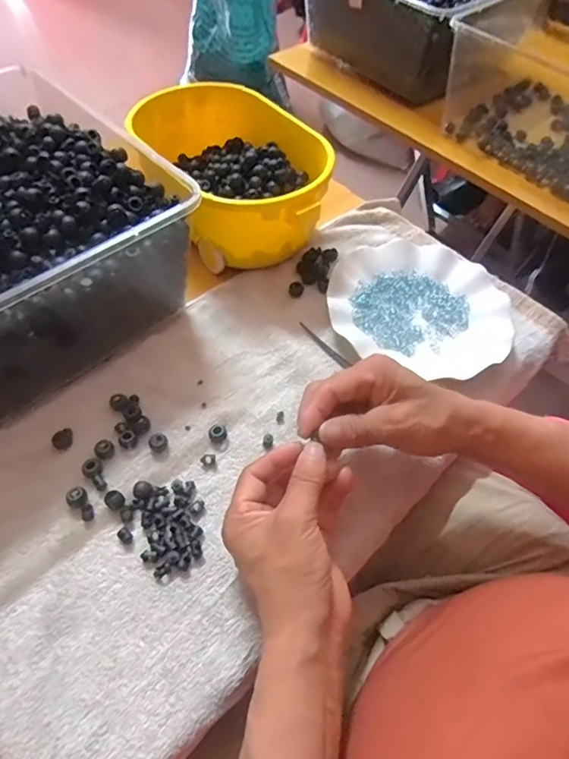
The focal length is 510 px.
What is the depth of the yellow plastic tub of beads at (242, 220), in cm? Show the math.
Edge pixels: (190, 83), (291, 257)
Physical size ≈ 22.7 cm
Size in pixels = sqrt((291 - 190)^2 + (257 - 83)^2) = 201 px
Distance = focal length * physical size / size in pixels = 510 * 22.7 / 201 = 57.6 cm
